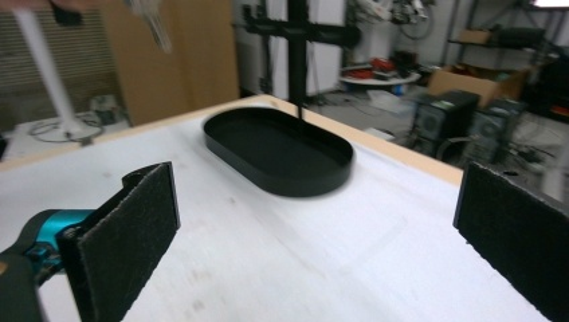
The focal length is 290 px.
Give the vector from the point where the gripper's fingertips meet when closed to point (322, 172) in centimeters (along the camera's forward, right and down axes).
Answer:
(31.0, 4.7, 1.0)

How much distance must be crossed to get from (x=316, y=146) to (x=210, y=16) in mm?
1683

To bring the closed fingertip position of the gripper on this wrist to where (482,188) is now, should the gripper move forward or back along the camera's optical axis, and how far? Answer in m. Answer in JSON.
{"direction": "back", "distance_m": 0.032}

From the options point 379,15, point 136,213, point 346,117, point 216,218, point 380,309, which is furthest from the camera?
point 379,15

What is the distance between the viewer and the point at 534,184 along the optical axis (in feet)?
4.925

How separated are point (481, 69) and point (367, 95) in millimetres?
972

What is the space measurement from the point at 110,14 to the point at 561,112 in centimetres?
300.1

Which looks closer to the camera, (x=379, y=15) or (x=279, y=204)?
(x=279, y=204)

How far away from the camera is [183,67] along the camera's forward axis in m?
1.853

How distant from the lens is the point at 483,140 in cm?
150.0

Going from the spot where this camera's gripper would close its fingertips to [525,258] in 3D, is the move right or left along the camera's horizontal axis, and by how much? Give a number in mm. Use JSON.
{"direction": "right", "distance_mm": 47}

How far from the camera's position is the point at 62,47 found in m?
1.690

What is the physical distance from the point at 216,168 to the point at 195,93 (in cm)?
167.1

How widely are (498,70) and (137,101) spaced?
9.234ft

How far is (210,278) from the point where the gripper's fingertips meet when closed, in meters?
0.205

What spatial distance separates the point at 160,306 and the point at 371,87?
301.9cm

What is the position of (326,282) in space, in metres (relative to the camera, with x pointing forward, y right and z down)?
(0.264, 0.039, 0.111)

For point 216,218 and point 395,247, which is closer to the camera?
point 395,247

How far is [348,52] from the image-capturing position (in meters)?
3.066

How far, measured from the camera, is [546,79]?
6.872 feet

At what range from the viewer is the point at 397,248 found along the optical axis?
296 mm

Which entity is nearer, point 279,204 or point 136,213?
point 136,213

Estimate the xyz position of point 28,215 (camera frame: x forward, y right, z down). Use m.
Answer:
(0.358, -0.315, 0.068)

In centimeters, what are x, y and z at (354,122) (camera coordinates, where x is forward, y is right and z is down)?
(226.9, 55.1, -29.4)

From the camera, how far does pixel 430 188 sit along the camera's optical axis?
0.381m

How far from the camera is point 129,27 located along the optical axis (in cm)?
160.9

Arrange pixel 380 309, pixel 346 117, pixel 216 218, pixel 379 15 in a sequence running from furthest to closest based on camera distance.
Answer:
pixel 379 15
pixel 346 117
pixel 216 218
pixel 380 309
